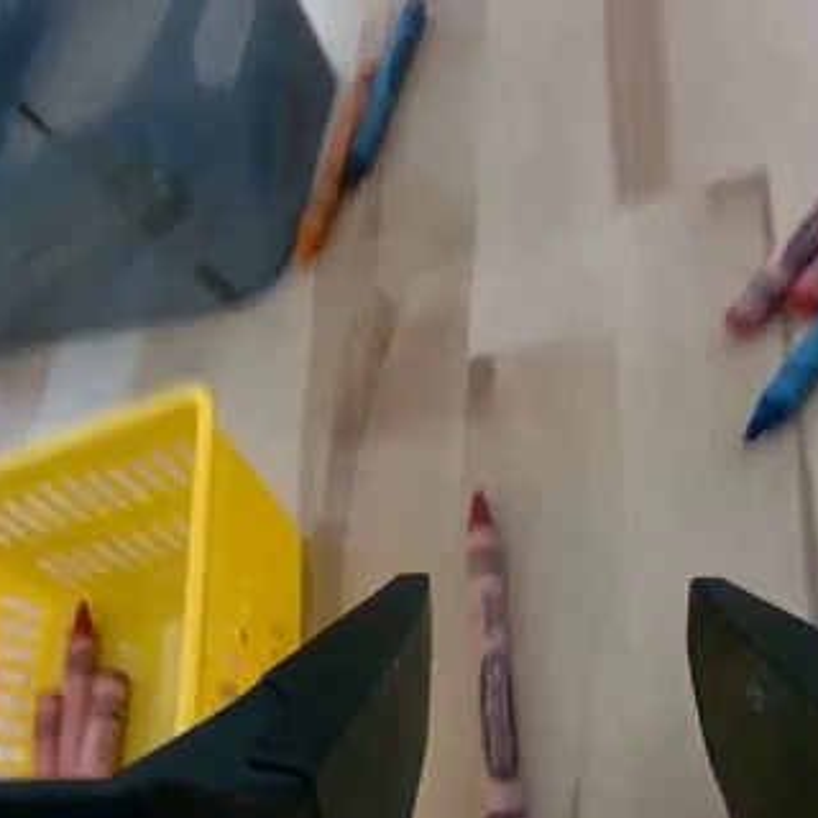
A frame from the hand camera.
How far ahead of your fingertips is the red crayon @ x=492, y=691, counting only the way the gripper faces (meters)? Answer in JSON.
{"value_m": 0.065}
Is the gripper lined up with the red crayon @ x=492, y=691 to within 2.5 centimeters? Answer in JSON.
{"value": false}
